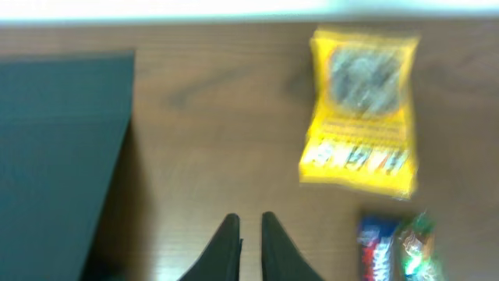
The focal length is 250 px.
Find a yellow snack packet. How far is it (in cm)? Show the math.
Pixel: (359, 153)
Opposite edges: (356, 188), (370, 35)
Size in the image = sqrt((370 - 356)**2 + (188 - 35)**2) = 154 px
Real size ~ 16.6 cm
Depth = focal length * real size / size in the image = 250 * 16.6 / 154 = 26.9 cm
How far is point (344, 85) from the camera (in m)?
0.260
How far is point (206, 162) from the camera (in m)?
0.277
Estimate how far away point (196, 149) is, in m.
0.279
